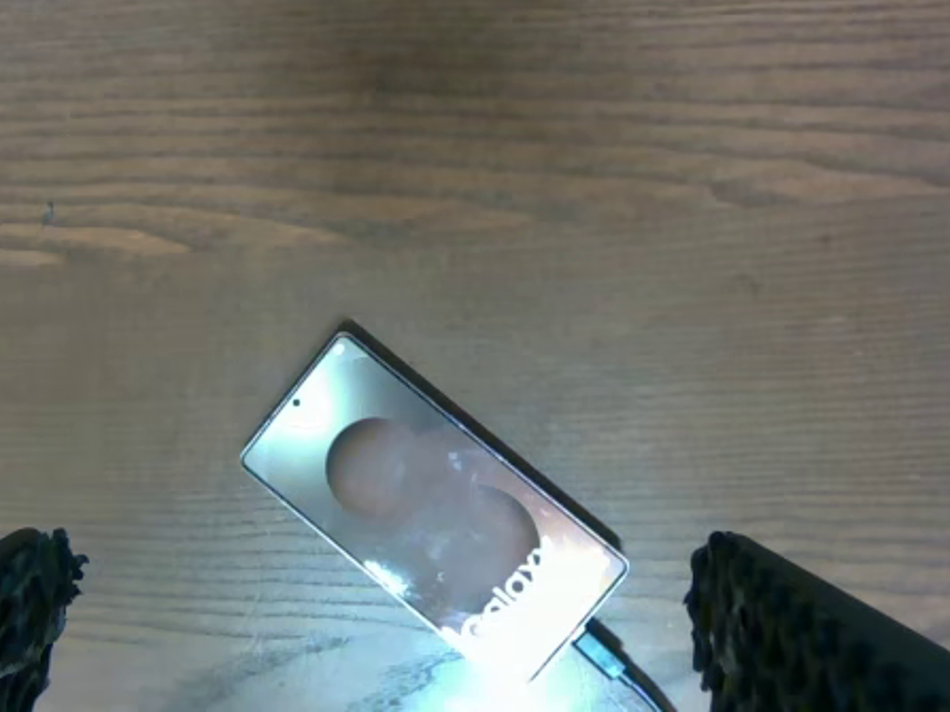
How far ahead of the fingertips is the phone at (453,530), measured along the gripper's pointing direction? 16 cm
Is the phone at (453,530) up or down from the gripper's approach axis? down
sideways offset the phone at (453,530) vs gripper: right: 3 cm
